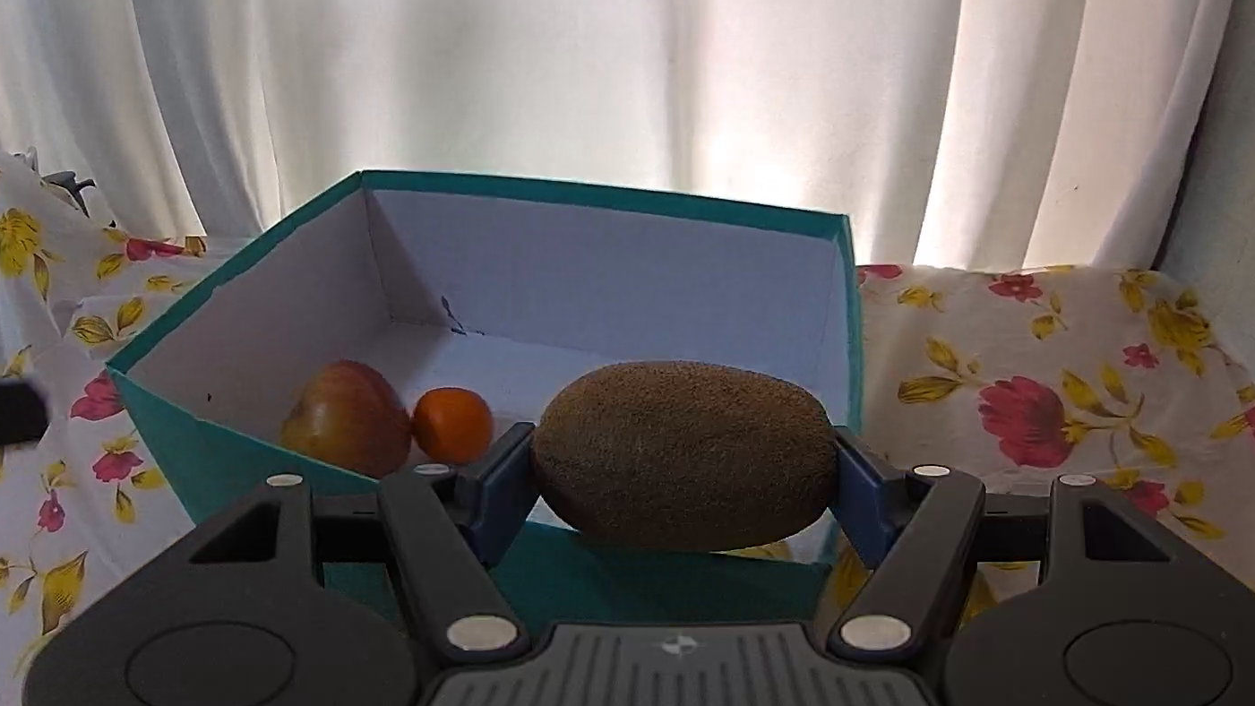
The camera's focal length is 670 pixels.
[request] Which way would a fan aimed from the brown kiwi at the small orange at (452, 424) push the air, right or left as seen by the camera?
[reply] left
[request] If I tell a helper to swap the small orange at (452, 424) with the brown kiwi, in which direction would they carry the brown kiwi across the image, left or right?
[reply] left
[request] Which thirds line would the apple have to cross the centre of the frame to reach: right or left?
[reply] right
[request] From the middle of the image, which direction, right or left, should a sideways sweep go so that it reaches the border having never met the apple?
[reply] right
